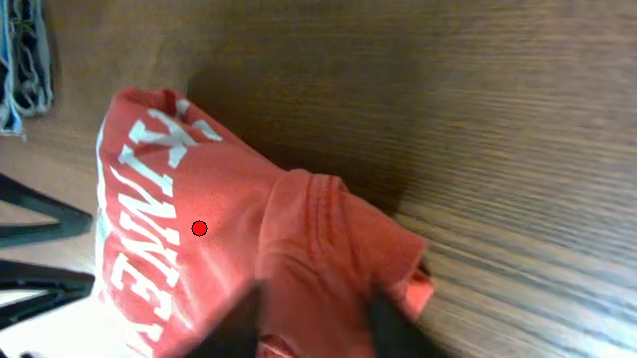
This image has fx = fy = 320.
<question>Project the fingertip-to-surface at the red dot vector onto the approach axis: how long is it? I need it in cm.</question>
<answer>4.2 centimeters</answer>
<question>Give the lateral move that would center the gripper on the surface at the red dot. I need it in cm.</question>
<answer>left: 4.9 centimeters</answer>
